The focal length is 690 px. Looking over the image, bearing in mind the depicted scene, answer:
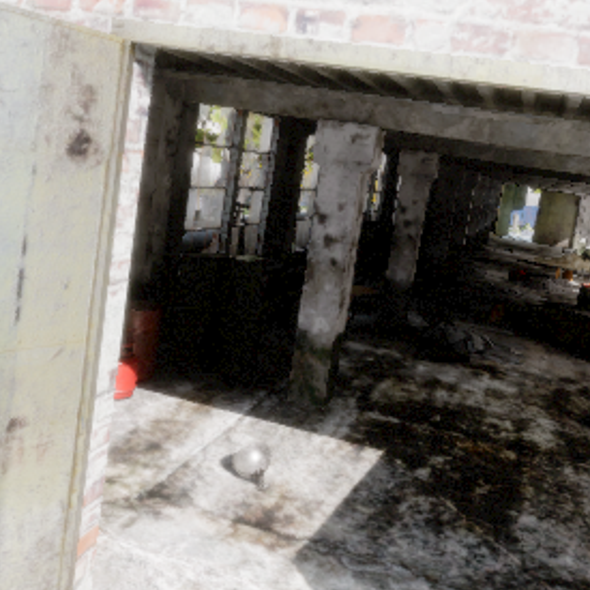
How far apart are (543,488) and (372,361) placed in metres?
4.68

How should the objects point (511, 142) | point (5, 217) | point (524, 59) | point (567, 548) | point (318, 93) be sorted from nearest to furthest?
point (524, 59), point (5, 217), point (567, 548), point (511, 142), point (318, 93)

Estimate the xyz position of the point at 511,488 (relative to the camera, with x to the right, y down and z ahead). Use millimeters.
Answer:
(2532, 2209, 7953)

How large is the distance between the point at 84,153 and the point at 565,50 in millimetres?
2553

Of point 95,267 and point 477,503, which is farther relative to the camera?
point 477,503

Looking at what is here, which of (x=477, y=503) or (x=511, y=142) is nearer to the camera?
(x=477, y=503)

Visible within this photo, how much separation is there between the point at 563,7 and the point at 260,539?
5.01 metres

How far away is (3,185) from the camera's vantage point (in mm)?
3503

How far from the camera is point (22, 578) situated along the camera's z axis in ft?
13.8

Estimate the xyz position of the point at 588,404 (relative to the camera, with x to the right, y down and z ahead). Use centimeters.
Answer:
(505, 184, 1154)

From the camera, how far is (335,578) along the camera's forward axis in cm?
587

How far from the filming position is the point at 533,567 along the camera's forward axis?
20.9 ft

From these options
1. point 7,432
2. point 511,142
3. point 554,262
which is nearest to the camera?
point 7,432

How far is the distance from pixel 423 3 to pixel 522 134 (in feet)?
18.2

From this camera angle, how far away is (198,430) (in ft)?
27.7

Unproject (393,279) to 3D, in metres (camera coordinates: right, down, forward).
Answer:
(2.24, -0.37, 15.19)

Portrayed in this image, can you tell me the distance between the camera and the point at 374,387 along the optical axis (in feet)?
35.8

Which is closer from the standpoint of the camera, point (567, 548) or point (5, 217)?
point (5, 217)

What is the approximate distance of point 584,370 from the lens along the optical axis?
13.8 meters

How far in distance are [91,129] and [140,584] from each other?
139 inches

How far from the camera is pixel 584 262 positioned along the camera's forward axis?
112ft

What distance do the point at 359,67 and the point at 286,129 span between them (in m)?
12.1

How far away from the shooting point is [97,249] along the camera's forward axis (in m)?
4.02
